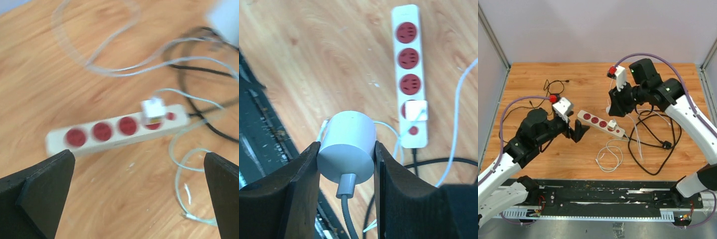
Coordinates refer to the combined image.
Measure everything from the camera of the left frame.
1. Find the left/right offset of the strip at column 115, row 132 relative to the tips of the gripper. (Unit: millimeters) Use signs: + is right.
-47
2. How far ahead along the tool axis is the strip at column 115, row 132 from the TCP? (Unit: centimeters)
15.6
